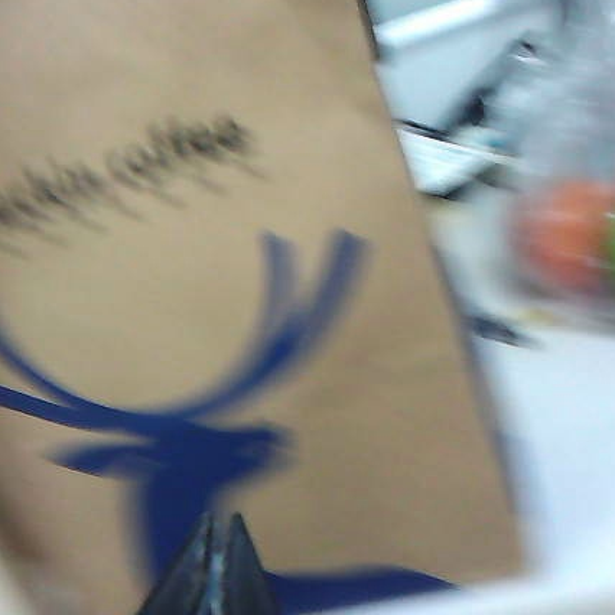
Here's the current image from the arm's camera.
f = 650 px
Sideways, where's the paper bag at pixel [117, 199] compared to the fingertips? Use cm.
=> Maybe 5.2 cm to the left.
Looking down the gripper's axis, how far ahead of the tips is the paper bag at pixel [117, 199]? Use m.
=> Approx. 0.143 m.
